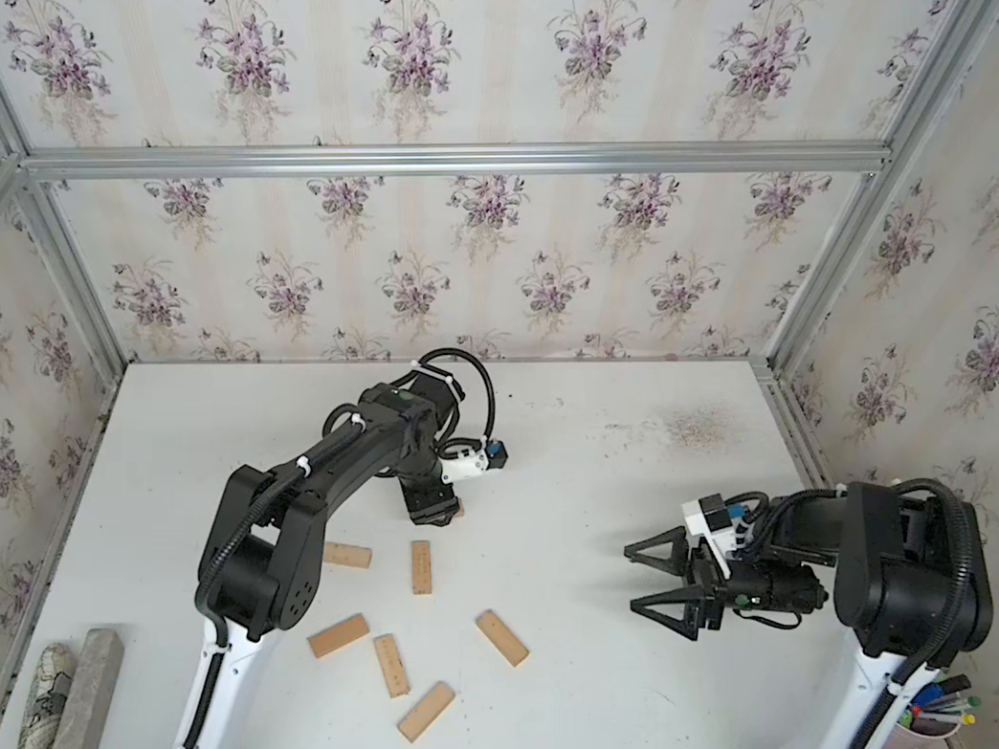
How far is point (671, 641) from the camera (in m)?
0.793
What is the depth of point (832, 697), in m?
0.606
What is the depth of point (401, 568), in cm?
97.1
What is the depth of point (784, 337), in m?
1.238
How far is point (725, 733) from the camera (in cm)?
84.9
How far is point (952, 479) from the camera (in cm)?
90.8
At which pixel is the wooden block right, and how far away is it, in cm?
(499, 633), 91.3 cm
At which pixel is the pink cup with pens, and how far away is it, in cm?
(935, 711), 76.6 cm
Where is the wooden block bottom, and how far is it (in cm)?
(415, 722), 83.7 cm
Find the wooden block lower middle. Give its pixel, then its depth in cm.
(394, 673), 87.3 cm
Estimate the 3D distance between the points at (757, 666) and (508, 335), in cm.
65.2
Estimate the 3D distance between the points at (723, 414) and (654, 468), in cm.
17.5
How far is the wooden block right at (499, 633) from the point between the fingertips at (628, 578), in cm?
18.5
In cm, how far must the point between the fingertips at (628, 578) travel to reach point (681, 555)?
8.6
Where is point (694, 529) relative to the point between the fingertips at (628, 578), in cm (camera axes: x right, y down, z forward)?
5.7, -6.8, -6.2
